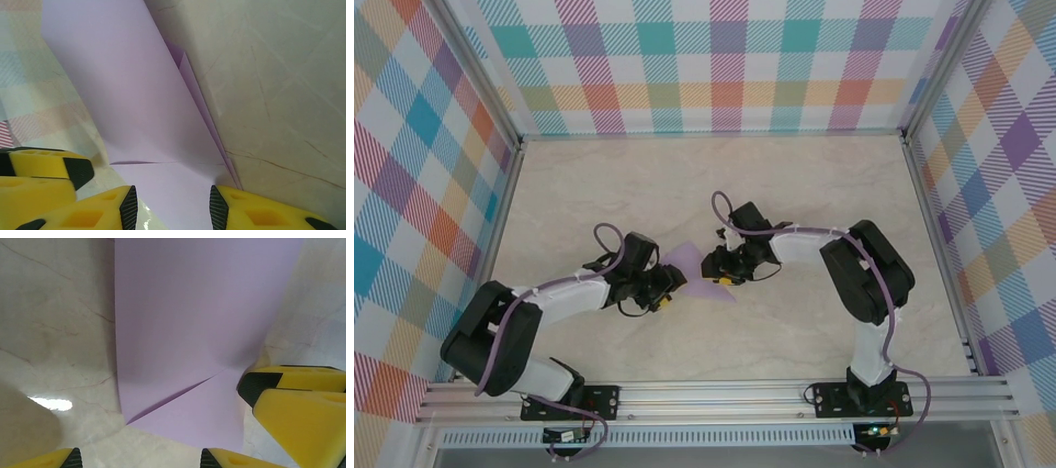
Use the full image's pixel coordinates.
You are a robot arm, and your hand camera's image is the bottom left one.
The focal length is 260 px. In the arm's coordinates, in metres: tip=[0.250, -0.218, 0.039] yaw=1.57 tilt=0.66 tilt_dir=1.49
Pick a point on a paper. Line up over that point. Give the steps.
Paper: pixel (196, 301)
Going straight down, the gripper lands at: (106, 427)
Offset right in the image: about 0.046 m
Offset up in the image: about 0.045 m
Image right, in the arm's axes = (cos(yaw), sin(yaw)) = (cos(1.57), sin(1.57)) = (0.001, 1.000)
Image up, in the arm's axes = (-sin(yaw), cos(yaw)) = (-1.000, 0.001)
Move = offset right * image right + offset up * image up = 0.046 * (0.001, 1.000) + 0.045 * (-1.000, 0.001) = (-0.045, 0.046) m
New position = tip + move = (0.250, -0.218) + (-0.045, 0.046) = (0.205, -0.172) m
Distance to move = sqrt((-0.045)^2 + 0.046^2) = 0.064 m
Lined up before moving (within 0.02 m)? 0.064 >= 0.02, so no
